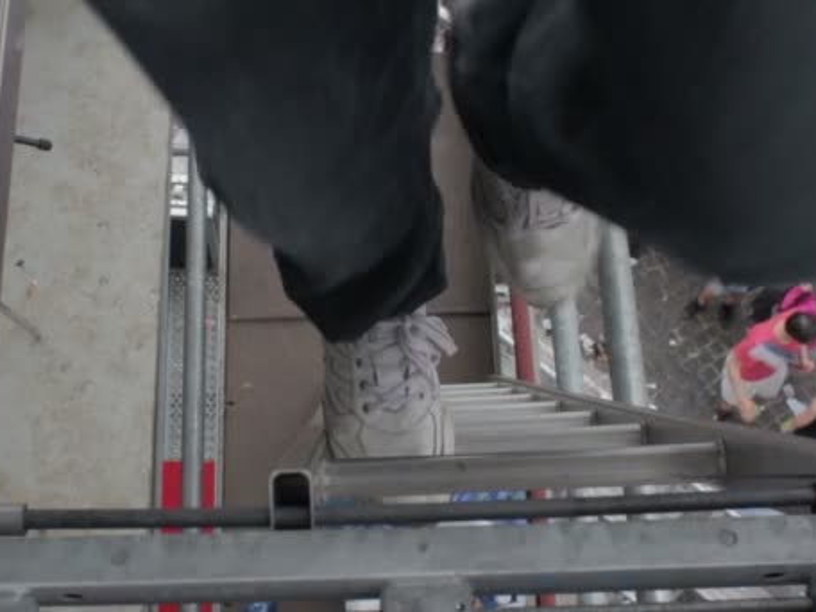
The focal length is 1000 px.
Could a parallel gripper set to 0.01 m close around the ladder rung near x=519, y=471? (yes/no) no
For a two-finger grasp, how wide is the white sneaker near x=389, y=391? 0.128 m
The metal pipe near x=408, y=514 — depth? 0.677 m
